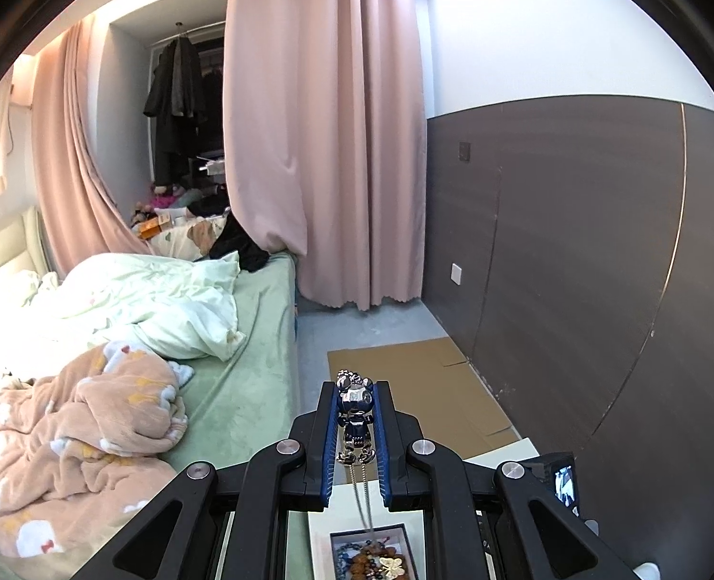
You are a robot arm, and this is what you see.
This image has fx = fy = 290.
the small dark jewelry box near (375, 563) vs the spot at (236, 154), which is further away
The spot at (236, 154)

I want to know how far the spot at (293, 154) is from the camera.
54.3 inches

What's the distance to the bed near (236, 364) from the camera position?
27.8 inches

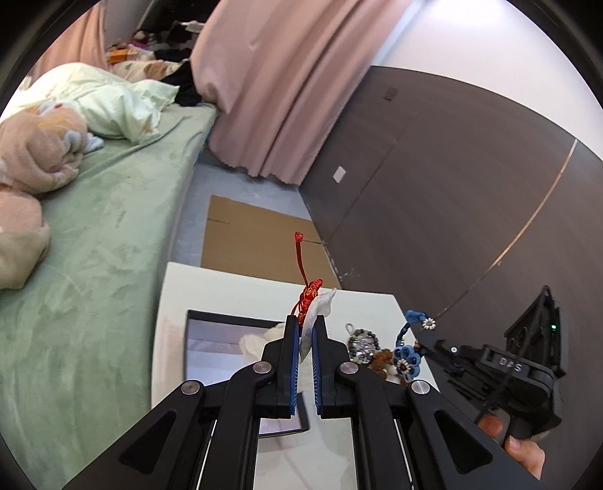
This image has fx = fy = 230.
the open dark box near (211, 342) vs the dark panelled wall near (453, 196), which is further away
The dark panelled wall

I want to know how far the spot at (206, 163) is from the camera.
56.8 inches

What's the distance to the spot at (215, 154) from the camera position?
55.2 inches

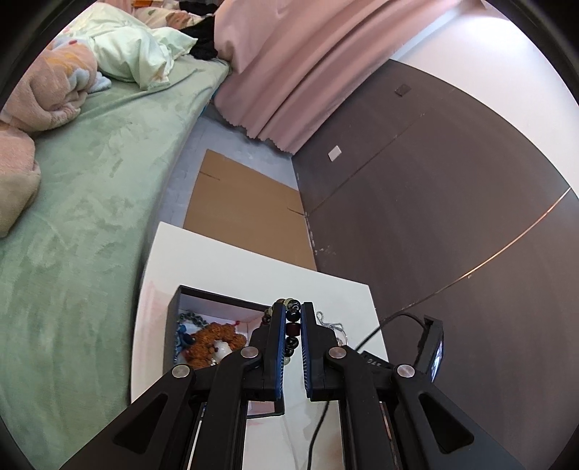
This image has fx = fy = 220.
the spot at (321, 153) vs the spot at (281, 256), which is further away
The spot at (321, 153)

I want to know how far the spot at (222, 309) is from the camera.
8.5 inches

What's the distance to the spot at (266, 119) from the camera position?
51.0 inches

